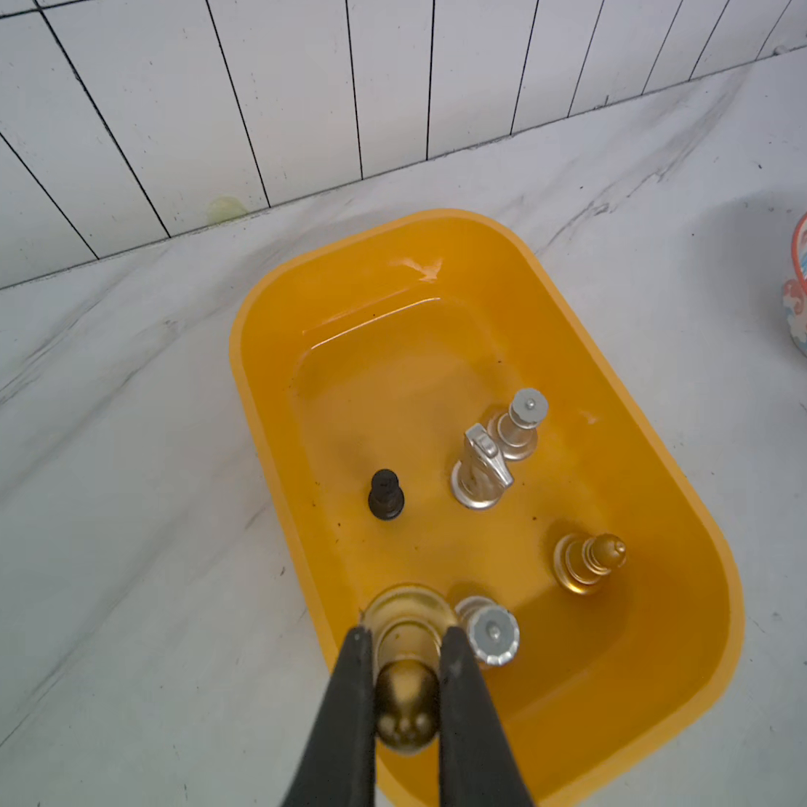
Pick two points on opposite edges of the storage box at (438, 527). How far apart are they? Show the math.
Actual size ≈ 16.4 cm
Edge pixels: (310, 614), (631, 397)
Size in pixels = √((631 - 310)² + (614 - 397)²) = 387 px
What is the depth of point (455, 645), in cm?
8.7
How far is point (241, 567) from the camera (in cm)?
25.2
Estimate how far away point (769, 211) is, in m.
0.354
